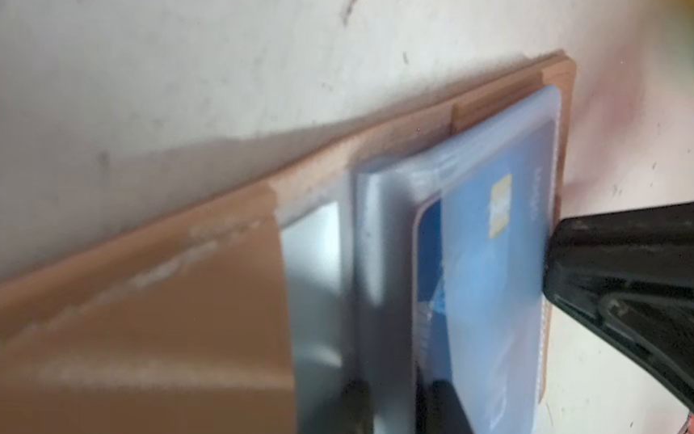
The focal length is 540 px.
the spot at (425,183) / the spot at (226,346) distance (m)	0.035
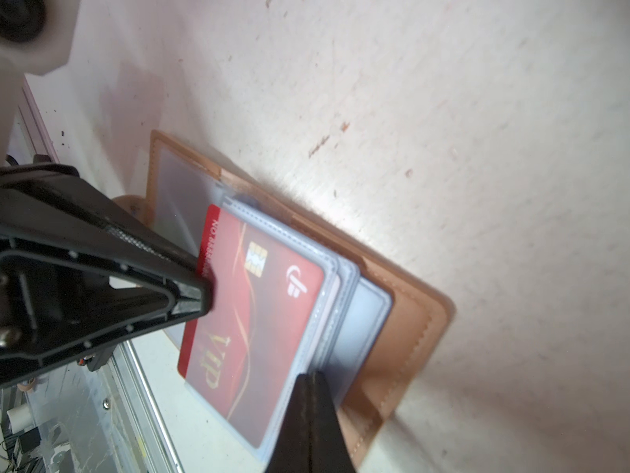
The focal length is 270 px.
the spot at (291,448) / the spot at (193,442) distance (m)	0.153
